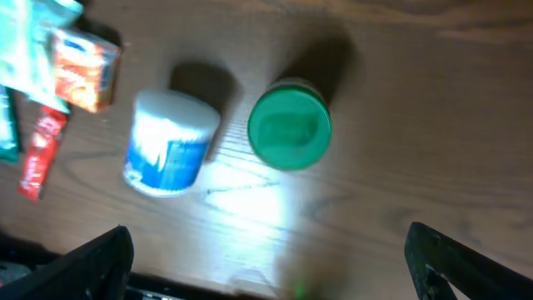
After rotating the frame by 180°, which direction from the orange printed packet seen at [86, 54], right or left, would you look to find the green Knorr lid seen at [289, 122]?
left
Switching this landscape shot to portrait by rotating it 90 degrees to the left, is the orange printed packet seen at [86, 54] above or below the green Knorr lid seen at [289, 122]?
below
